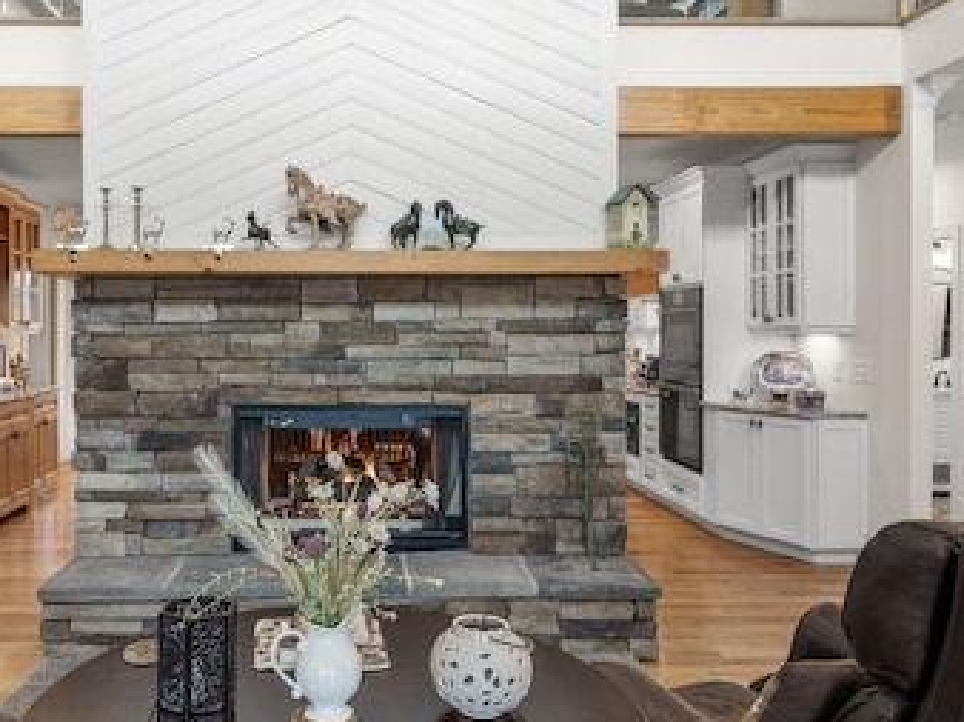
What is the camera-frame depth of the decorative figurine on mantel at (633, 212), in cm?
399.8
